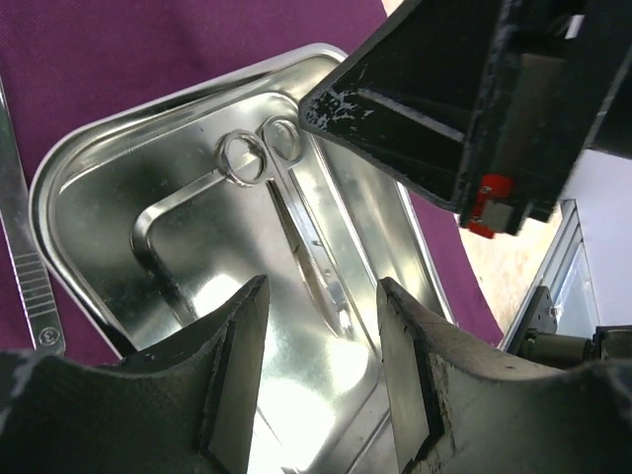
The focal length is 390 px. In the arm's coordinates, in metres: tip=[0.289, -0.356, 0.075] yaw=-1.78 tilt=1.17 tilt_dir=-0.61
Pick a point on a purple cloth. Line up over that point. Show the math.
Purple cloth: pixel (82, 61)
Going straight down, the gripper lands at: (245, 288)
Gap right in the picture ~ -0.079 m
Gap up in the picture ~ 0.085 m
Picture right, in the arm's axes = (cos(yaw), sin(yaw)) = (cos(-1.78), sin(-1.78)) = (-0.208, -0.978)
Picture up, in the arm's axes = (-sin(yaw), cos(yaw)) = (0.978, -0.208)
Move = gap right * picture right + gap up * picture up = -0.079 * (-0.208, -0.978) + 0.085 * (0.978, -0.208) = (0.100, 0.060) m
Target = tip + move = (0.289, -0.356) + (0.100, 0.060) = (0.389, -0.296) m
Distance to move = sqrt(0.100**2 + 0.060**2) = 0.117 m
Lined up to begin with (within 0.02 m)? 0.117 >= 0.02, so no
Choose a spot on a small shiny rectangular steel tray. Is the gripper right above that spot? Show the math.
Small shiny rectangular steel tray: pixel (156, 216)
Going straight down, the gripper lands at: (245, 288)
Gap right in the picture ~ -0.046 m
Gap up in the picture ~ 0.030 m
Picture right, in the arm's axes = (cos(yaw), sin(yaw)) = (cos(-1.78), sin(-1.78)) = (-0.208, -0.978)
Picture up, in the arm's axes = (-sin(yaw), cos(yaw)) = (0.978, -0.208)
Move = gap right * picture right + gap up * picture up = -0.046 * (-0.208, -0.978) + 0.030 * (0.978, -0.208) = (0.039, 0.039) m
Target = tip + move = (0.289, -0.356) + (0.039, 0.039) = (0.328, -0.317) m
Distance to move = sqrt(0.039**2 + 0.039**2) = 0.055 m
Lined up (within 0.02 m)? 0.055 >= 0.02, so no
